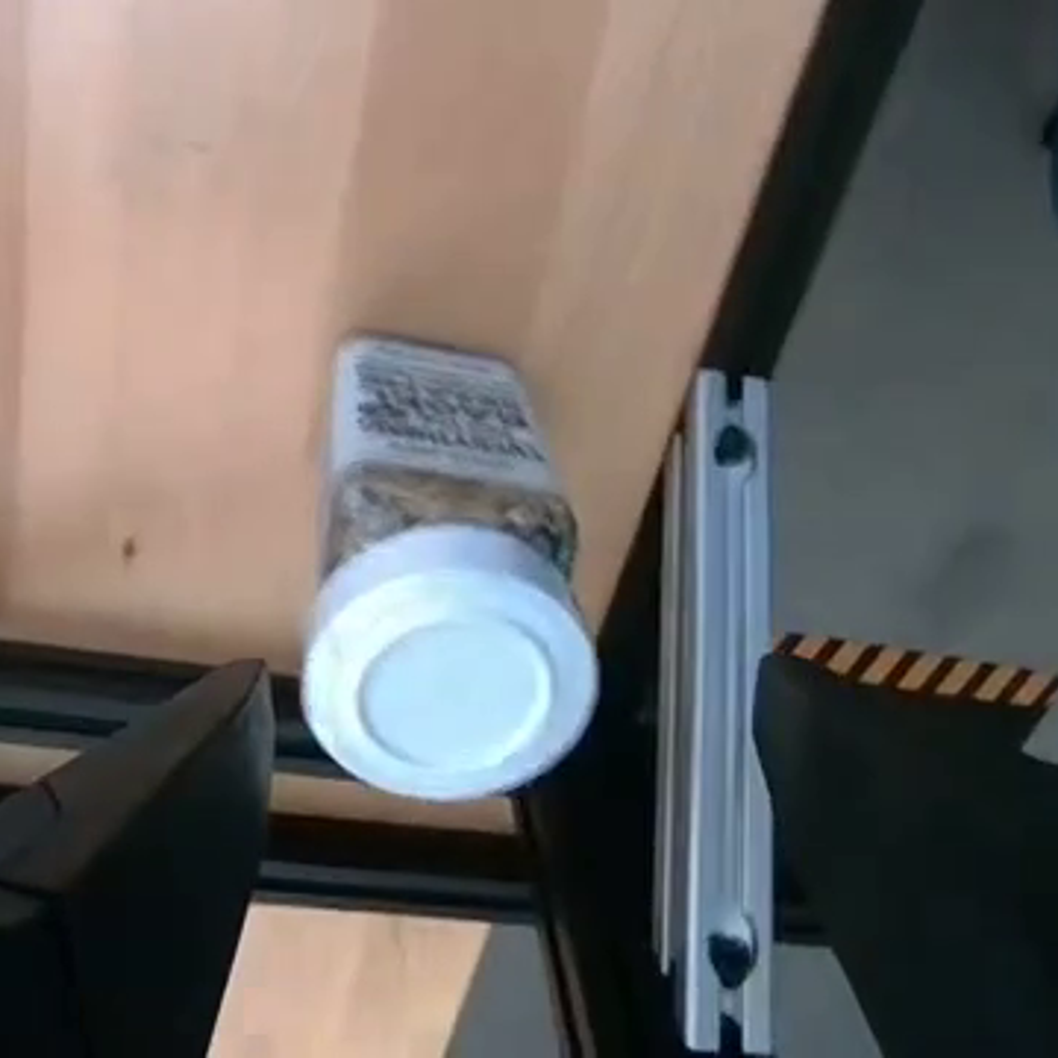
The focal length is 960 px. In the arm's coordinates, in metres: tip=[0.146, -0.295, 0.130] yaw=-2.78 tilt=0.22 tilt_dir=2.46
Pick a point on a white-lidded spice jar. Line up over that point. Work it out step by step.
White-lidded spice jar: pixel (451, 659)
Where the gripper would land: (461, 553)
Gap right in the image: about -0.002 m
Gap up in the image: about -0.013 m
Image right, in the arm's axes = (cos(yaw), sin(yaw)) = (cos(-2.78), sin(-2.78)) = (-0.935, -0.354)
Image up, in the arm's axes = (-sin(yaw), cos(yaw)) = (0.354, -0.935)
Move = gap right * image right + gap up * image up = -0.002 * (-0.935, -0.354) + (-0.013) * (0.354, -0.935) = (-0.003, 0.013) m
Target = tip + move = (0.146, -0.295) + (-0.003, 0.013) = (0.143, -0.282) m
Length of the move = sqrt((-0.003)^2 + 0.013^2) = 0.013 m
Already lined up (within 0.02 m)? 0.013 < 0.02, so yes
